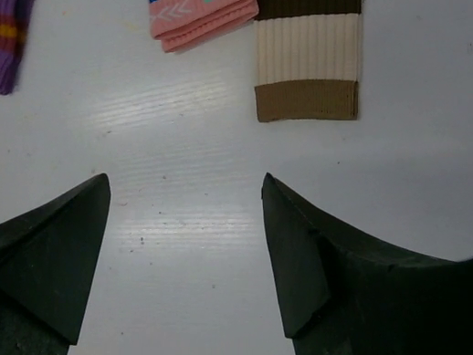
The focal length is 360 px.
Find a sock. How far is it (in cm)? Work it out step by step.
Pixel: (309, 23)
Edges: (256, 22), (361, 20)
Size in the image = sqrt((361 - 256)**2 + (22 - 20)**2) = 105 px
Actual size ~ 7.2 cm
Depth = focal length * actual size / size in the image = 360 * 7.2 / 105 = 24.7 cm
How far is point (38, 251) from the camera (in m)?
0.085
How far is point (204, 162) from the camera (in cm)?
29.8
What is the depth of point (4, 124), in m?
0.368
